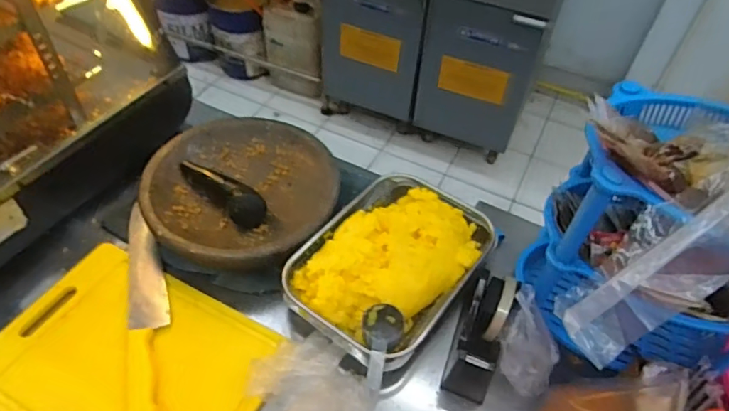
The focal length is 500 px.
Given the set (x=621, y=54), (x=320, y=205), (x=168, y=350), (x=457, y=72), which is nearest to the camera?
(x=168, y=350)

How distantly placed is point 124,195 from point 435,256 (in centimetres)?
52.1

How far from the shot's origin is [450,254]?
0.73m

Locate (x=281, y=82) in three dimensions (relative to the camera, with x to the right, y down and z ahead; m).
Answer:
(-0.408, -0.605, 2.500)

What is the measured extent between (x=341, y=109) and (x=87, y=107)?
1.70m

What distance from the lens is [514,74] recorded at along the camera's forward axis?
5.848 ft

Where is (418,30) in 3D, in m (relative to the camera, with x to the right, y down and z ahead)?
(0.202, -0.646, 1.871)

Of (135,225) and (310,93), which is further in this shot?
(310,93)

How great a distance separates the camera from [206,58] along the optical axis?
8.269 feet

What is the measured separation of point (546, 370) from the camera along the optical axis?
2.124ft

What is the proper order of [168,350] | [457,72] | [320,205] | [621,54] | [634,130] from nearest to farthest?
[634,130] → [168,350] → [320,205] → [457,72] → [621,54]

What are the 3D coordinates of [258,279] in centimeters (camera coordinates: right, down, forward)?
(-15.3, 10.8, 73.7)

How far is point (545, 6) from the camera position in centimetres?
160.9

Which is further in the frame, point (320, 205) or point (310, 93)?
point (310, 93)

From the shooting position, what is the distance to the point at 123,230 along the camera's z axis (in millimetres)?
805

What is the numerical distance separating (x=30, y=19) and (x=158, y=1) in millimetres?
1979

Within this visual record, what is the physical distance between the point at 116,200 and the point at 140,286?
0.615 ft

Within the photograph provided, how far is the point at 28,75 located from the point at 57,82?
3.7 centimetres

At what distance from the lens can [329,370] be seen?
62.6cm

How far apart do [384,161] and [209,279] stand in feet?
5.23

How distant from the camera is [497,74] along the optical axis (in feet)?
5.99

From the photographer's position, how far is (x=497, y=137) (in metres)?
1.96

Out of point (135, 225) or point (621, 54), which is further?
point (621, 54)
